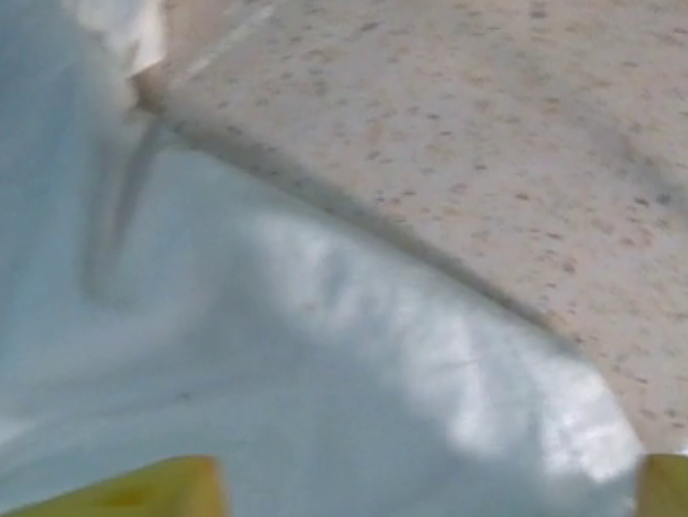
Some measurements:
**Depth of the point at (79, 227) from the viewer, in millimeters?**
Approx. 285 mm

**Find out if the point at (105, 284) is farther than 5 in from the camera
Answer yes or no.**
Yes

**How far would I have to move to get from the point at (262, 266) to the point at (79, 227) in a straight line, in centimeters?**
Approx. 6.9 cm

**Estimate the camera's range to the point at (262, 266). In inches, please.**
Approx. 10.7 in

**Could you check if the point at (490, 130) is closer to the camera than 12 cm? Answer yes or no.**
No

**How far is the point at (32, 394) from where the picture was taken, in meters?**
Approx. 0.287 m

